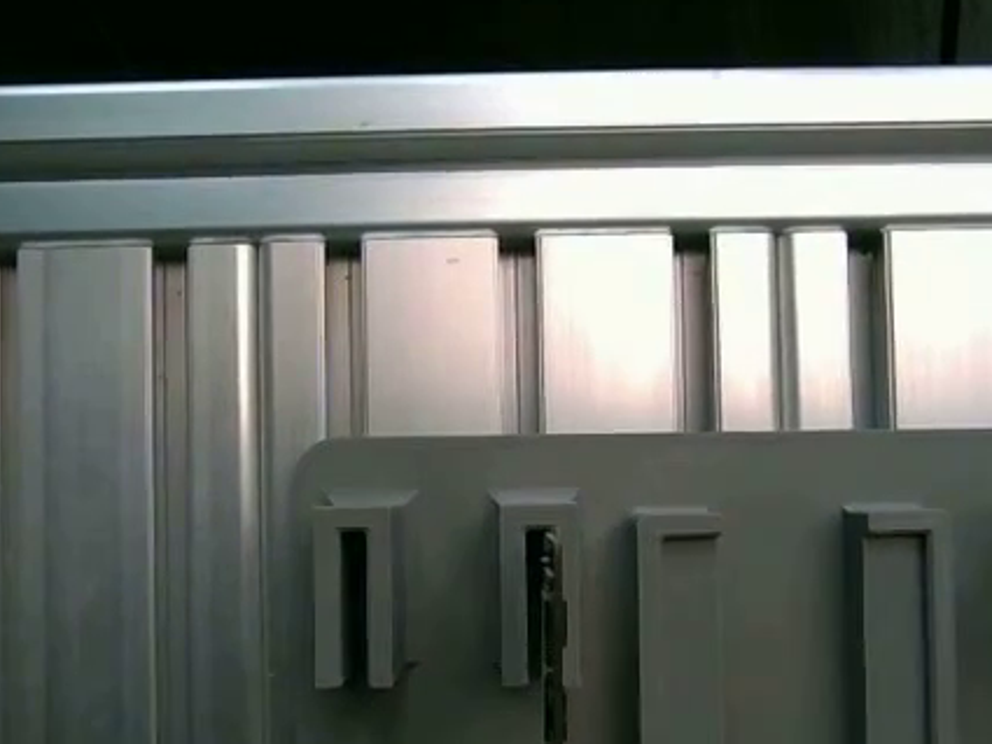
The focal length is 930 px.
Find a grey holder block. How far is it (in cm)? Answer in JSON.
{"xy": [678, 539], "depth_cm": 19.2}
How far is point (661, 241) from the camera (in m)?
0.207
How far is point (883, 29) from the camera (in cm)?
100.7
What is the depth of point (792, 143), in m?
0.208
